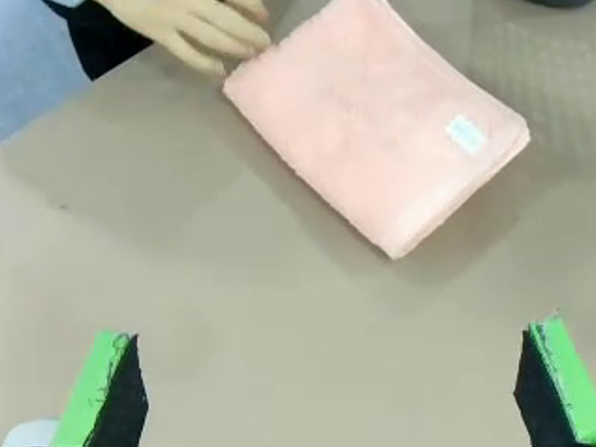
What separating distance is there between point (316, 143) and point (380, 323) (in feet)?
0.578

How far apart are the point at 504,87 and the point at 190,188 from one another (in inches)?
14.23

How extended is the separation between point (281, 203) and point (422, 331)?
17.9cm

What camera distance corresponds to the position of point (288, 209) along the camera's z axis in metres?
0.649

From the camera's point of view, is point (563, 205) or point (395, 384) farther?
point (563, 205)

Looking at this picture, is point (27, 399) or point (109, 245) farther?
point (109, 245)

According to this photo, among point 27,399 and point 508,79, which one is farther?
point 508,79

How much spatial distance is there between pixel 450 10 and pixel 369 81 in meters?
0.199

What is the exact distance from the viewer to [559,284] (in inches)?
24.67

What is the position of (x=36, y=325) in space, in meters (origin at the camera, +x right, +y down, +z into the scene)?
(-0.236, 0.096, 0.583)

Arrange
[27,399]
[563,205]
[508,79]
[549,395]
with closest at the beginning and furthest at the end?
[549,395] < [27,399] < [563,205] < [508,79]

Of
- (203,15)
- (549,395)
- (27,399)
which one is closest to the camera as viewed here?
(549,395)

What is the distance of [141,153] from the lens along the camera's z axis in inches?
26.20

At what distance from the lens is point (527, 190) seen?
67.0cm

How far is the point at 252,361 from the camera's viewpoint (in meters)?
0.584

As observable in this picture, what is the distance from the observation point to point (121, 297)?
60.1 centimetres

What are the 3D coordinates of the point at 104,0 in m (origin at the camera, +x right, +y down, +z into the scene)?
(-0.185, -0.206, 0.601)

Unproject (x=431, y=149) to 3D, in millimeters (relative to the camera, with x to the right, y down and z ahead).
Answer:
(123, -68, 617)

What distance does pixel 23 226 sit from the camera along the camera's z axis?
623mm

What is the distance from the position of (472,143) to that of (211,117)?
0.867 feet

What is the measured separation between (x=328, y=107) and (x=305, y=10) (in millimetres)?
180

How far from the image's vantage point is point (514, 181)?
673 millimetres

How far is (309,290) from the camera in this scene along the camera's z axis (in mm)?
614
